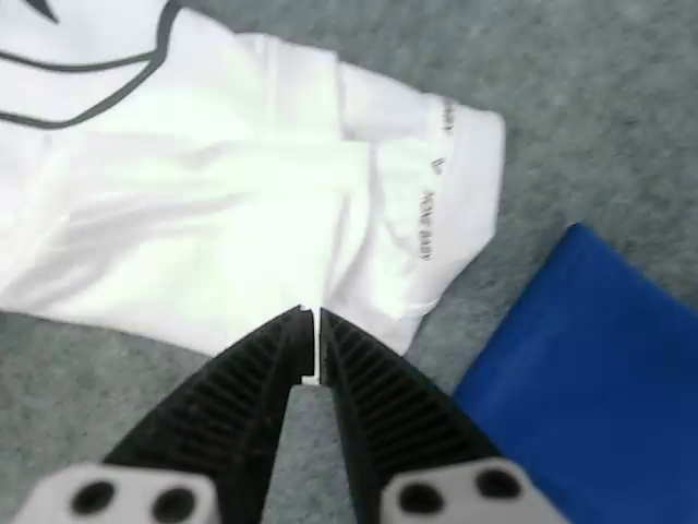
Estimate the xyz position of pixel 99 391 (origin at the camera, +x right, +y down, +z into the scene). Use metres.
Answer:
(-0.099, 0.054, 0.203)

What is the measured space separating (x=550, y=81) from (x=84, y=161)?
168 mm

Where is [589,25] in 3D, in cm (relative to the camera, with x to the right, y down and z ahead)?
(8.8, -8.3, 17.9)

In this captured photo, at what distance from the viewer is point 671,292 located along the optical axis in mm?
209

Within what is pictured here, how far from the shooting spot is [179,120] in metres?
0.170

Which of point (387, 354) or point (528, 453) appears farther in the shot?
point (528, 453)

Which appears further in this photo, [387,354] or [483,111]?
[483,111]

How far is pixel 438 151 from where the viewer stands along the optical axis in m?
0.176

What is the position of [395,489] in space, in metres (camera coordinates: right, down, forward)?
(0.008, 0.035, 0.075)

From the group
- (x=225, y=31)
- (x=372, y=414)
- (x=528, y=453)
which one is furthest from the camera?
(x=528, y=453)

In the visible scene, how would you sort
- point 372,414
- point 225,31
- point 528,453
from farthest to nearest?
point 528,453
point 225,31
point 372,414

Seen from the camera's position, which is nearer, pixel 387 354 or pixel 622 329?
pixel 387 354

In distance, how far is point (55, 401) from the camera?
0.203 m

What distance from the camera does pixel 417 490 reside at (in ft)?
0.250

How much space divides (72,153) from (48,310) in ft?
0.197

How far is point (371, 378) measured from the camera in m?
0.106

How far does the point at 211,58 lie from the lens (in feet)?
0.556

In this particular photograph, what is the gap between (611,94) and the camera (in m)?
0.185

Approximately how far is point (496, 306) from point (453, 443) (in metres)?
0.127

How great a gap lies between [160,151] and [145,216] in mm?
23

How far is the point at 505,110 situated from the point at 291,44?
8.1cm

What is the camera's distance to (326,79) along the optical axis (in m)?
0.173

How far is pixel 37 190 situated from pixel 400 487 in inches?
6.26
